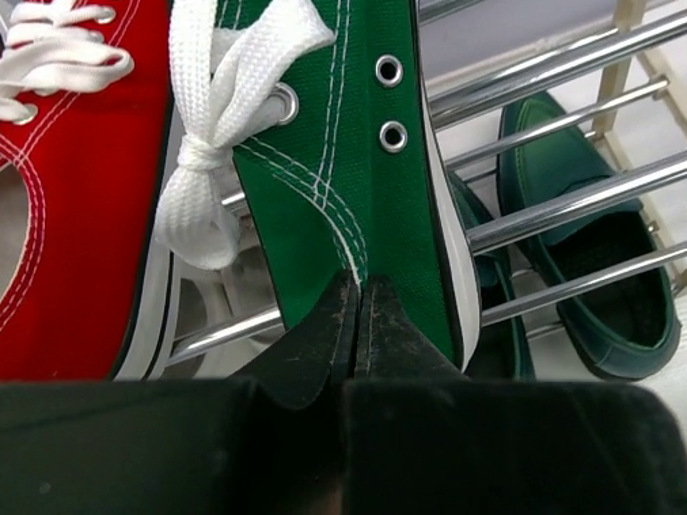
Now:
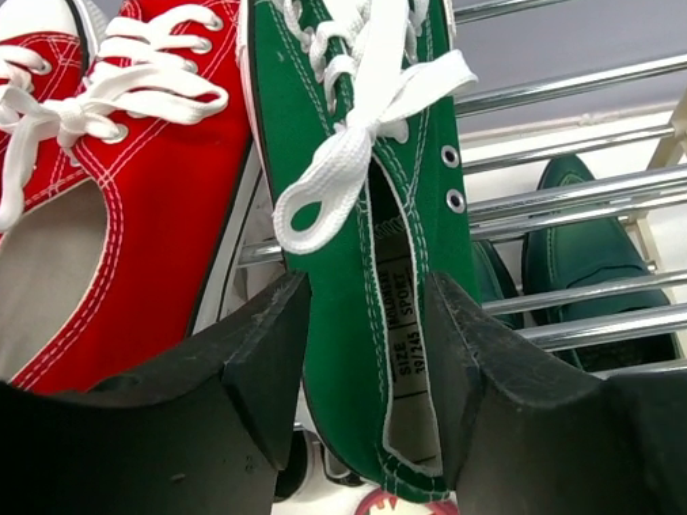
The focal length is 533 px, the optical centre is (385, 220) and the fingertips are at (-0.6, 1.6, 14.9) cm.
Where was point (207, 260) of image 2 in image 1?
[143, 222]
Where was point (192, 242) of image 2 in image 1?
[123, 207]
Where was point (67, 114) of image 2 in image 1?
out of view
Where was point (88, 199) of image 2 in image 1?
[20, 185]
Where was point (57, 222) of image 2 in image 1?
out of view
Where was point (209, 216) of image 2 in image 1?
[139, 180]
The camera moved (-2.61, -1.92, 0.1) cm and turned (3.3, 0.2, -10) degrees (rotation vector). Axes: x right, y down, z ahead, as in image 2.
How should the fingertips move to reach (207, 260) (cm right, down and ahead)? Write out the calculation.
Same point in image 1: (143, 222)
Lens distortion: small
Corrected for the turn = (143, 222) rotated by (-3.3, -0.2, 10) degrees = (142, 210)
Disparity in x = 142 - 207 = -65 px
Pixels from centre = 142 - 385 = -243 px
Depth = (focal length * move right - pixels from centre * move ahead) / disparity = (533 * (-2.61) - (-243) * 0.1) / (-65) = (-1391.13 - (-24.3)) / (-65) = -1366.83 / (-65) = 21.0 cm
Right of the camera = (x - centre x) * depth / focal length = (207 - 385) * 21.0 / 533 = -7.0 cm
Down from the camera = (y - centre y) * depth / focal length = (260 - 220) * 21.0 / 533 = 1.6 cm
From the fingertips = (right, down, depth) - fingertips = (-7.0, 1.6, 21.0) - (-0.6, 1.6, 14.9) = (-6.4, 0.0, 6.1) cm
Would closing now pinch that exact spot? no
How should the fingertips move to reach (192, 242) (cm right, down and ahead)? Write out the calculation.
Same point in image 1: (123, 207)
Lens distortion: small
Corrected for the turn = (123, 207) rotated by (-3.3, -0.2, 10) degrees = (125, 192)
Disparity in x = 125 - 192 = -67 px
Pixels from centre = 125 - 385 = -260 px
Depth = (focal length * move right - pixels from centre * move ahead) / disparity = (533 * (-2.61) - (-260) * 0.1) / (-67) = (-1391.13 - (-26)) / (-67) = -1365.13 / (-67) = 20.4 cm
Right of the camera = (x - centre x) * depth / focal length = (192 - 385) * 20.4 / 533 = -7.4 cm
Down from the camera = (y - centre y) * depth / focal length = (242 - 220) * 20.4 / 533 = 0.8 cm
From the fingertips = (right, down, depth) - fingertips = (-7.4, 0.8, 20.4) - (-0.6, 1.6, 14.9) = (-6.8, -0.8, 5.5) cm
Would closing now pinch that exact spot? no
